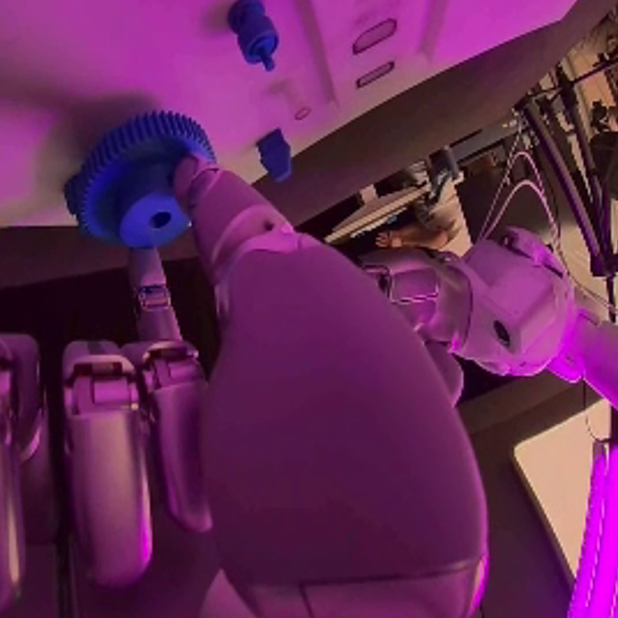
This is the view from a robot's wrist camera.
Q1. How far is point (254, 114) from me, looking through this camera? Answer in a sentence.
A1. From the lens, point (254, 114) is about 16.4 cm away.

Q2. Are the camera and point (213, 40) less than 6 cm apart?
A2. Nope

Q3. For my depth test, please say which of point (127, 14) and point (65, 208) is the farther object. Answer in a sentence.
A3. Of point (127, 14) and point (65, 208), the one with the larger depth is point (65, 208).

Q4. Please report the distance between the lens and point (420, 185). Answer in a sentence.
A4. The depth at point (420, 185) is 154.3 cm.

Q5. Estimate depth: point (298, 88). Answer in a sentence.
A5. Looking through the camera, point (298, 88) is about 15.7 cm away.

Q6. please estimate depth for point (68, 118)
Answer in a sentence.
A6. In this image, the depth of point (68, 118) is roughly 8.3 cm.

